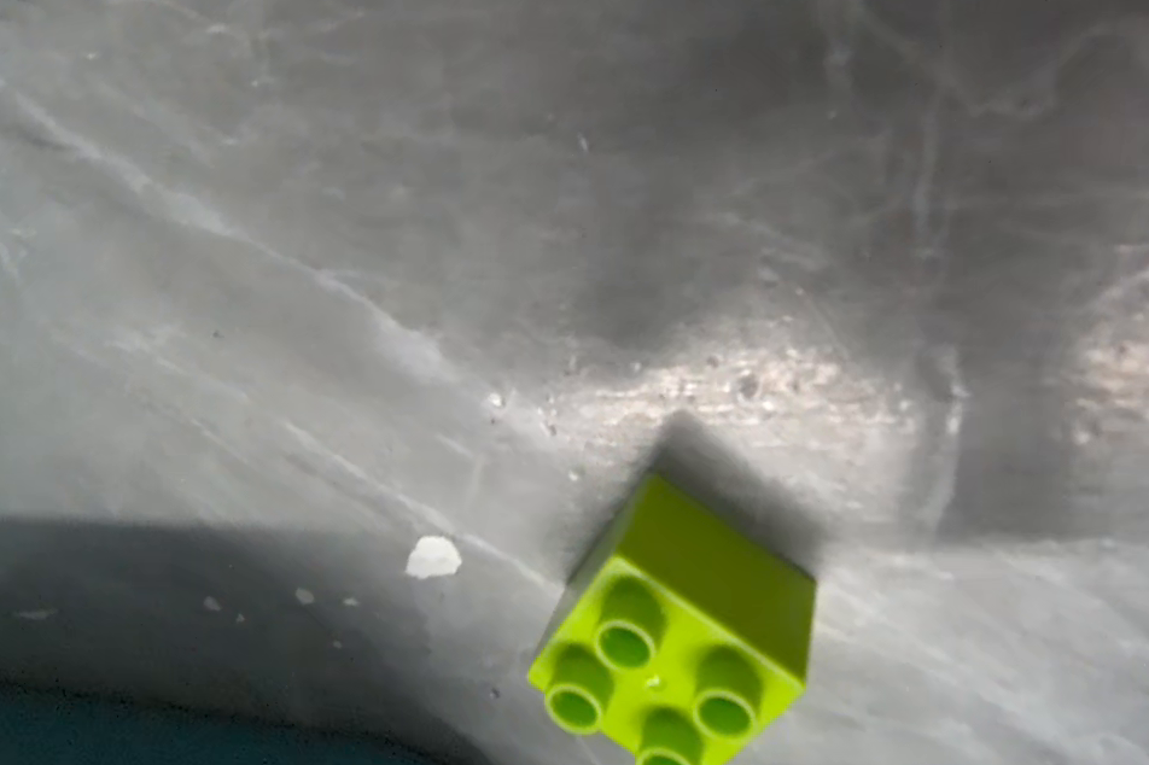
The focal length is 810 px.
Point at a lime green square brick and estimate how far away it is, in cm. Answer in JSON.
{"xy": [672, 635], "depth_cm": 11.4}
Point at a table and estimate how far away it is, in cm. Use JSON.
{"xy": [150, 100], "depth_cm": 12.4}
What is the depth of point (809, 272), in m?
0.10
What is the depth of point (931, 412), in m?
0.11
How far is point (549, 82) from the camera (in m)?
0.10
